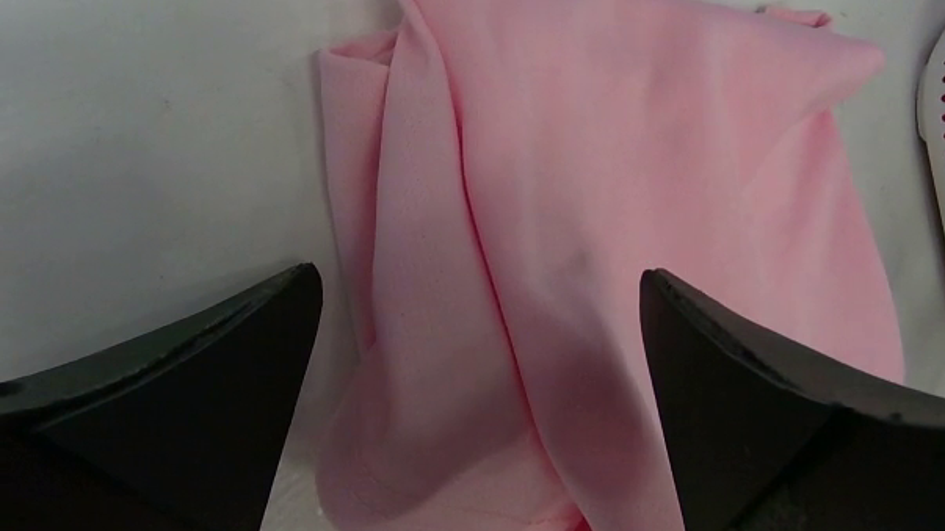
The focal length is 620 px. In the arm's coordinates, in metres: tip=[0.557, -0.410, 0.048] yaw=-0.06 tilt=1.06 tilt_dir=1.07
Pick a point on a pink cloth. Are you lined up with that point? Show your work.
Pink cloth: at (544, 141)
Spot straight below the gripper: (468, 277)
Gap right in the picture ≈ 0.024 m
Gap up in the picture ≈ 0.035 m
Picture right, in the arm's axes = (cos(yaw), sin(yaw)) = (cos(-0.06), sin(-0.06)) = (0.998, -0.060)
Picture up, in the arm's axes = (-sin(yaw), cos(yaw)) = (0.060, 0.998)
Move = gap right × picture right + gap up × picture up = 0.024 × (0.998, -0.060) + 0.035 × (0.060, 0.998) = (0.026, 0.033) m
New position = tip + move = (0.557, -0.410) + (0.026, 0.033) = (0.583, -0.377) m
Length of the move = √(0.026² + 0.033²) = 0.042 m
Lined up (within 0.02 m)? 0.042 ≥ 0.02, so no
